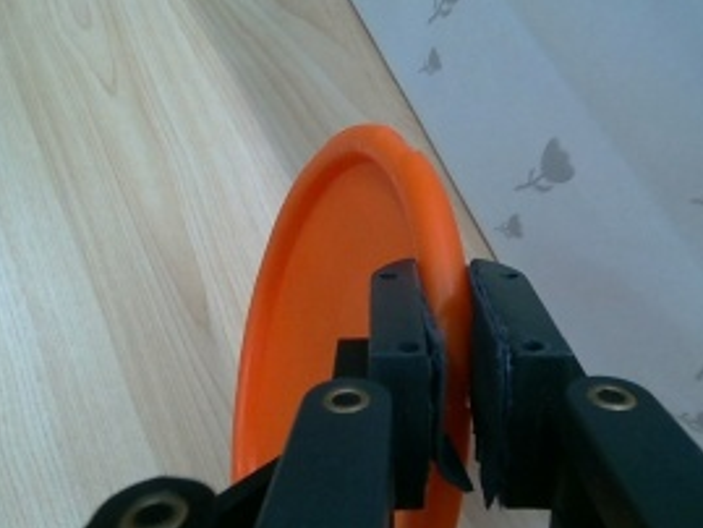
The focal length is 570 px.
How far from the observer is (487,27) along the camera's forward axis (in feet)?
0.768

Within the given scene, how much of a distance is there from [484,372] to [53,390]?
0.714 ft

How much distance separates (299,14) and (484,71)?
15.4cm

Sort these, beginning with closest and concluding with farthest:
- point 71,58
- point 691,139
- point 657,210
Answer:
1. point 691,139
2. point 657,210
3. point 71,58

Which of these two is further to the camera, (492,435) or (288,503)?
(492,435)

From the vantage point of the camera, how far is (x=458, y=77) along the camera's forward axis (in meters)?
0.265

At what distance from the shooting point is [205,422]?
0.805 feet

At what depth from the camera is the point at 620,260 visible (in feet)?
0.663

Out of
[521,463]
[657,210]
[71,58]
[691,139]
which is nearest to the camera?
[521,463]

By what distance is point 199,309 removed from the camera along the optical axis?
266mm

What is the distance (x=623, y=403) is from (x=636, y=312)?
151mm

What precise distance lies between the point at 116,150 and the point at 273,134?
79mm

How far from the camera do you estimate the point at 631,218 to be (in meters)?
0.190

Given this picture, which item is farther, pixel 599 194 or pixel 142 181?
pixel 142 181

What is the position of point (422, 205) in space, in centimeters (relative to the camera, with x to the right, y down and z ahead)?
(1.5, -1.3, 12.2)

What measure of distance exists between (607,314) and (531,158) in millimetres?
71

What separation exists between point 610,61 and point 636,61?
0.011 meters

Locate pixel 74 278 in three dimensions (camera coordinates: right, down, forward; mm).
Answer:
(-124, 6, 266)

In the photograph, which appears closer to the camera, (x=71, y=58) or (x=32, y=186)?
(x=32, y=186)

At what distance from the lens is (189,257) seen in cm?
27.6

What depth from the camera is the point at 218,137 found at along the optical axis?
306 millimetres

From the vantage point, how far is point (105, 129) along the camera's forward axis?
30.1 centimetres

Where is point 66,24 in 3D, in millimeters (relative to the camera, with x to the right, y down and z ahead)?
(-157, -133, 326)
